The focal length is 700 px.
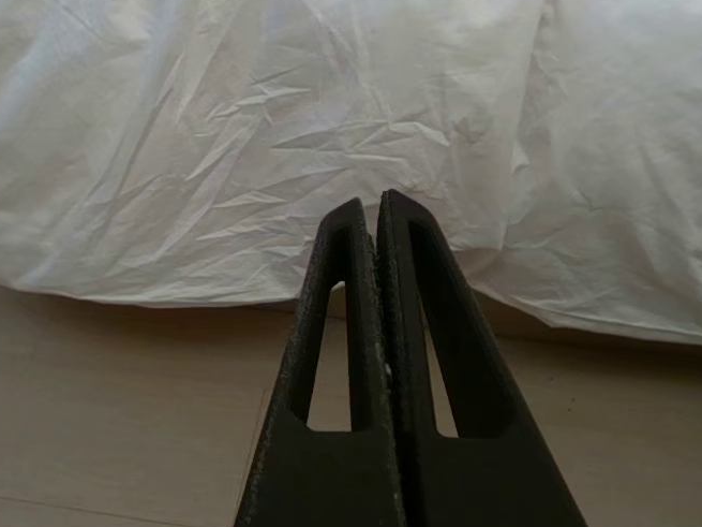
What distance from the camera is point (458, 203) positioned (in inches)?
25.00

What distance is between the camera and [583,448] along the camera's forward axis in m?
0.91

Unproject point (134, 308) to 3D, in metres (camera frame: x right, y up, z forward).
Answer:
(-0.322, -0.066, 1.028)

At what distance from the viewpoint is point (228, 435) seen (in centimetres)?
90.3

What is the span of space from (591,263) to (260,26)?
37.6 centimetres

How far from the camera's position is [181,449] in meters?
0.89

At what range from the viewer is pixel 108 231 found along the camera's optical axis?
2.215 ft

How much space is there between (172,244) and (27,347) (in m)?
0.44

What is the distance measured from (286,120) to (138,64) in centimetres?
14.4

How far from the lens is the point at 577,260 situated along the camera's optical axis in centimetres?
67.9

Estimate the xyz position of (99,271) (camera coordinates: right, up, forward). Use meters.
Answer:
(-0.253, -0.007, 0.692)

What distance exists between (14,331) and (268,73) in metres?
0.63

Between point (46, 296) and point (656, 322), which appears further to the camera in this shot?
point (46, 296)

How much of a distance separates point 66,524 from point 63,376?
21.1cm

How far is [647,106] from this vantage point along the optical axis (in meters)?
0.58

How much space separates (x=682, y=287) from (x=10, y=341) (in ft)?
2.84

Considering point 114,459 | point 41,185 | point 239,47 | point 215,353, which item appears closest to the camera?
point 239,47

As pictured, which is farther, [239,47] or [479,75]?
[239,47]

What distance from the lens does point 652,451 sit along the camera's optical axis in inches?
35.51

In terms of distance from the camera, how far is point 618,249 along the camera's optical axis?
0.66 metres

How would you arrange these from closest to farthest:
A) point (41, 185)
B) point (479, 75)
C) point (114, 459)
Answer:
point (479, 75)
point (41, 185)
point (114, 459)

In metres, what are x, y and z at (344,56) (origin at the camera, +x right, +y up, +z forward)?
(-0.006, 0.171, 0.579)

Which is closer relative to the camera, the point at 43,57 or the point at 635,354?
the point at 43,57
